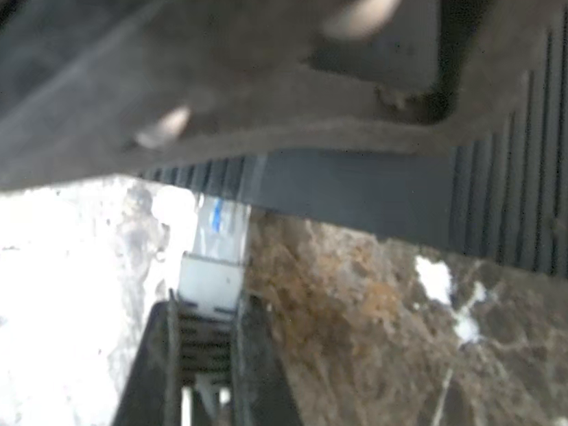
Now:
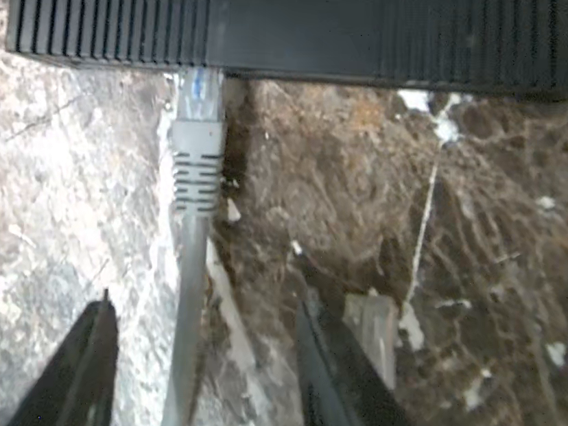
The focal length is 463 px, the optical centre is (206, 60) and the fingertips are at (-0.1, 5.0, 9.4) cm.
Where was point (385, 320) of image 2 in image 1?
out of view
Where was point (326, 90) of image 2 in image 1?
[341, 264]
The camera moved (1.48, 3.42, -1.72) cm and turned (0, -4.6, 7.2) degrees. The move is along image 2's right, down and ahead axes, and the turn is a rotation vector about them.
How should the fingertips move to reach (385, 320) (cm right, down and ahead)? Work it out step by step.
Same point in image 1: out of view, so can't triangulate
Depth ≈ 11.3 cm
Right of the camera ≈ 4.4 cm
Down from the camera ≈ 6.0 cm
Offset = (right, down, depth) - fingertips = (4.4, 6.0, 11.3) - (-0.1, 5.0, 9.4) = (4.5, 1.0, 1.9) cm
Between the fingers? maybe
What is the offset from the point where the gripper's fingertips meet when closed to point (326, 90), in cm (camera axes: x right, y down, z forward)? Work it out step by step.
Same point in image 1: (341, 264)
Lens distortion: small
With the camera's turn undone = (341, 264) rotated by (0, 4.6, -7.2) degrees = (408, 249)
Disparity in y = 249 - 90 = 159 px
Pixels from centre = 249 - 60 = 189 px
Depth = (focal length * move down - pixels from centre * move ahead) / disparity = (463 * 3.42 - 189 * (-1.72)) / 159 = (1583.46 - (-325.08)) / 159 = 1908.54 / 159 = 12.0 cm
Right of the camera = (x - centre x) * depth / focal length = (326 - 206) * 12.0 / 463 = 3.1 cm
Down from the camera = (y - centre y) * depth / focal length = (90 - 60) * 12.0 / 463 = 0.8 cm
Offset = (right, down, depth) - fingertips = (3.1, 0.8, 12.0) - (-0.1, 5.0, 9.4) = (3.2, -4.2, 2.6) cm
Between the fingers? no
